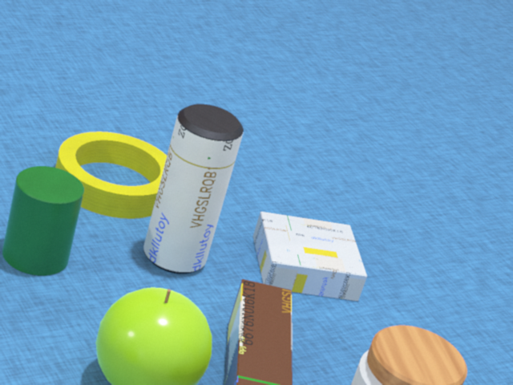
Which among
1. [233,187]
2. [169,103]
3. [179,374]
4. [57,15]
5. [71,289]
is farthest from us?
[57,15]

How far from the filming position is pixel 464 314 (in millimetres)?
1127

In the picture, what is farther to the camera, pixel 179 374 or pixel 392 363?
pixel 179 374

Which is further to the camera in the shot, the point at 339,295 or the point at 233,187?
the point at 233,187

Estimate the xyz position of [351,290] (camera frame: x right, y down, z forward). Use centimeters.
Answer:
(7.9, 8.2, 109.3)

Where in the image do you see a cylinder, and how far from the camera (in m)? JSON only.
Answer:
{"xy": [42, 220], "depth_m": 0.989}

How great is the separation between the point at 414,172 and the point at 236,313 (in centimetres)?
40.2

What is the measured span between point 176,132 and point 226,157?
4.3cm

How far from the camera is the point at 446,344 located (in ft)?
2.769

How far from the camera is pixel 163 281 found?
105.3cm

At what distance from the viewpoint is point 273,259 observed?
1.071m

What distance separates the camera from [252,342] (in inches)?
37.01

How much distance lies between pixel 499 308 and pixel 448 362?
33.5 cm

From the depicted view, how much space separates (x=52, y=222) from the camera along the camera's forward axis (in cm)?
99.1

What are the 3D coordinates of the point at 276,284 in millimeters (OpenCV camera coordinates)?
(16, 76, 1080)

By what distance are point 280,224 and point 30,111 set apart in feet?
0.918

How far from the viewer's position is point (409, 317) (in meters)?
1.100

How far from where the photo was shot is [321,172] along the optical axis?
1280 mm
